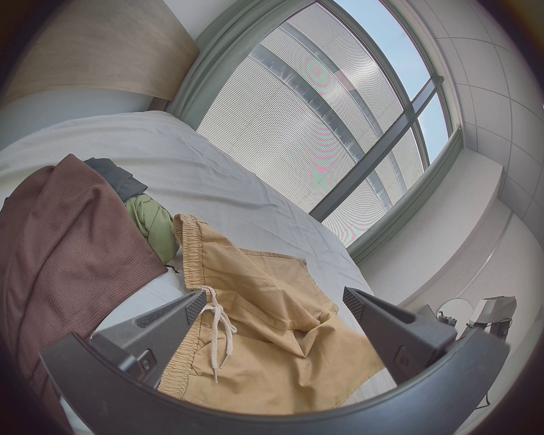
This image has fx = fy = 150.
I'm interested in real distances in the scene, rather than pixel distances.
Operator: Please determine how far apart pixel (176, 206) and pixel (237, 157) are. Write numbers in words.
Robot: Ninety-three centimetres
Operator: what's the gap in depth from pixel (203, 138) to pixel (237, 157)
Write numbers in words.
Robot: Twenty-four centimetres
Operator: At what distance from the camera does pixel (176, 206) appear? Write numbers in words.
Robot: Thirty-one centimetres
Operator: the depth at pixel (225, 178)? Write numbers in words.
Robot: Sixty-two centimetres
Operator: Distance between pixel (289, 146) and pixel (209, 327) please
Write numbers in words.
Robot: One hundred twenty-five centimetres
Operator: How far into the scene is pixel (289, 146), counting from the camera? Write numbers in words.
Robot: One hundred fourteen centimetres
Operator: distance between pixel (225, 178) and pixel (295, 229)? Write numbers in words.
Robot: Forty-three centimetres
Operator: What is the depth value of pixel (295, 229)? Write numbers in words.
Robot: Seventy-seven centimetres
